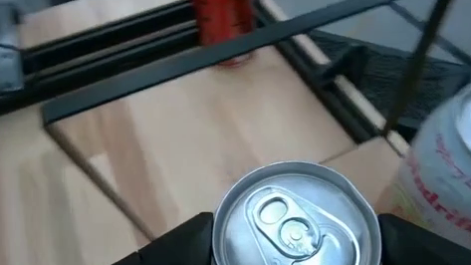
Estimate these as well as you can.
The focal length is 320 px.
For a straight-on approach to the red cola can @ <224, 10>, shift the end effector 2.1 inches to the left and 3.8 inches up.
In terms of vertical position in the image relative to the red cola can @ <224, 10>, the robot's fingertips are further down.
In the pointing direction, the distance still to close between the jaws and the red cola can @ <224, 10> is 10.9 inches.
